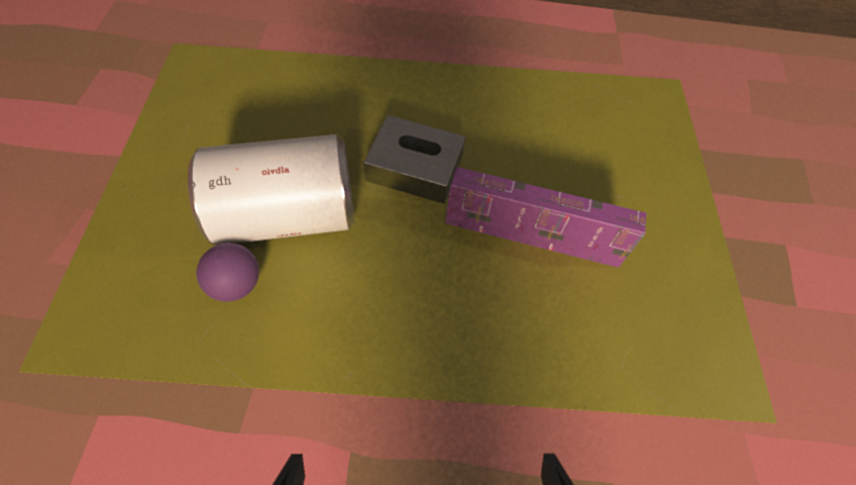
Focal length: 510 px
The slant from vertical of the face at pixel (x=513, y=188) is 90°.
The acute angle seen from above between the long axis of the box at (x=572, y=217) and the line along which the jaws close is 16°.
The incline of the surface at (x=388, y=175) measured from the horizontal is 89°.
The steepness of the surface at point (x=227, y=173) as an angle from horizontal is 14°.
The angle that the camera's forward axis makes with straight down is 31°.
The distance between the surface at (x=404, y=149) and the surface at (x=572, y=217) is 0.15 m.
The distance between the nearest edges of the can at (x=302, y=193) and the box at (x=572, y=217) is 0.08 m.
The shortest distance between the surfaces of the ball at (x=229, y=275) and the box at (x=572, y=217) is 0.15 m.
